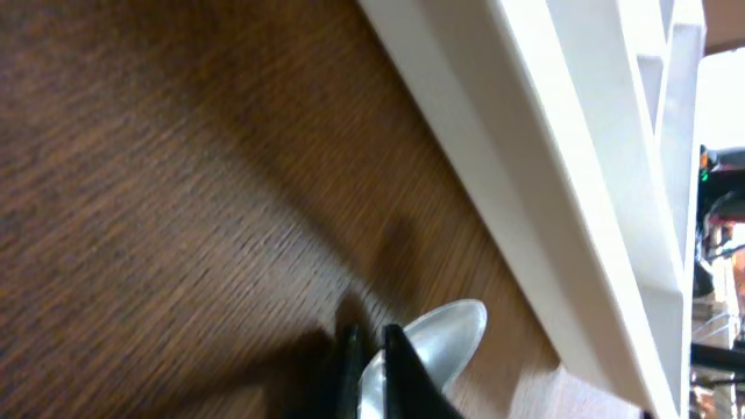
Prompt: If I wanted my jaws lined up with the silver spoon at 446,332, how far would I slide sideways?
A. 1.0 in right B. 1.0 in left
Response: A

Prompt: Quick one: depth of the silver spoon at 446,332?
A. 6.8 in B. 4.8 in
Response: B

